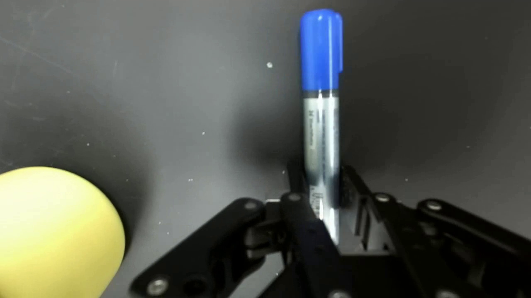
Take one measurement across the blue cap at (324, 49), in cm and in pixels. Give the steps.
True size ~ 1.9 cm
Endpoints: (300, 50), (342, 49)
Size in the image = sqrt((342 - 300)**2 + (50 - 49)**2) = 42 px
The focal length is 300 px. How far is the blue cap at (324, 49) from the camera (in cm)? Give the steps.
Depth = focal length * true size / size in the image = 300 * 1.9 / 42 = 13.6 cm
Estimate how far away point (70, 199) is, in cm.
15.3
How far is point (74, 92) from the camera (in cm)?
16.4
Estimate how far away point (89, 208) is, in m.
0.16
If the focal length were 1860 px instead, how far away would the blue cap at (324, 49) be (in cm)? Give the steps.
Depth = focal length * true size / size in the image = 1860 * 1.9 / 42 = 84.1 cm
